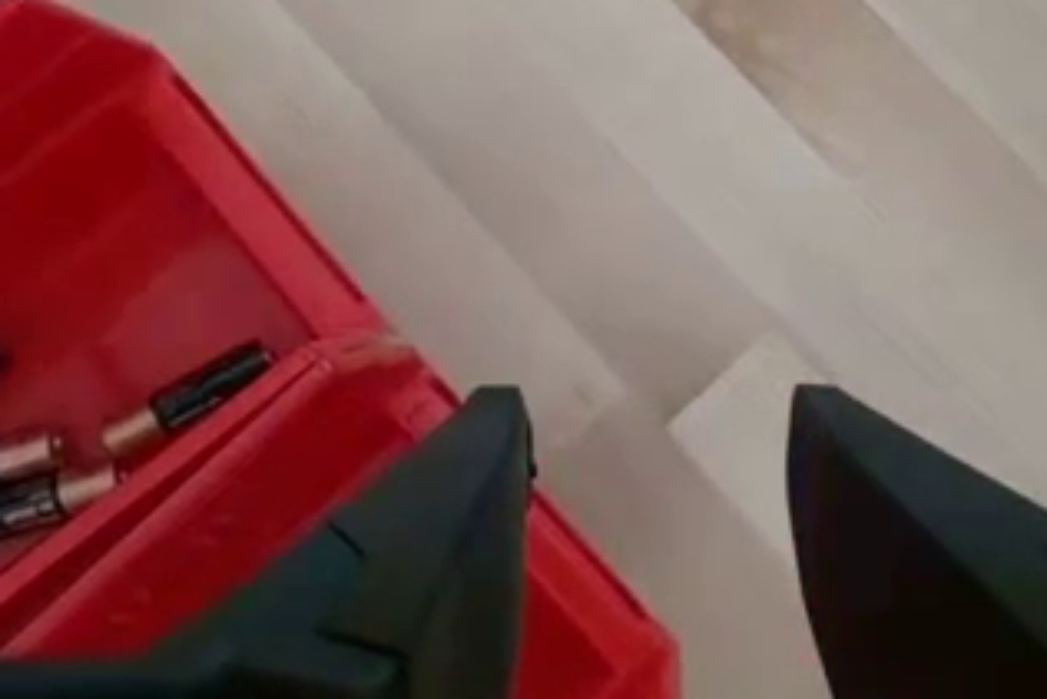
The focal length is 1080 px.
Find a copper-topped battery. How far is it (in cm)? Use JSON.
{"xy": [180, 395], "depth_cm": 29.8}
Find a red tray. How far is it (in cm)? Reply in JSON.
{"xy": [31, 200], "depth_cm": 28.1}
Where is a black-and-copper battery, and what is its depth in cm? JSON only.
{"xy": [1, 462], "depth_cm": 29.2}
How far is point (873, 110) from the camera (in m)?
0.340
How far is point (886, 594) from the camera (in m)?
0.082
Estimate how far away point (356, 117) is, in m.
0.330
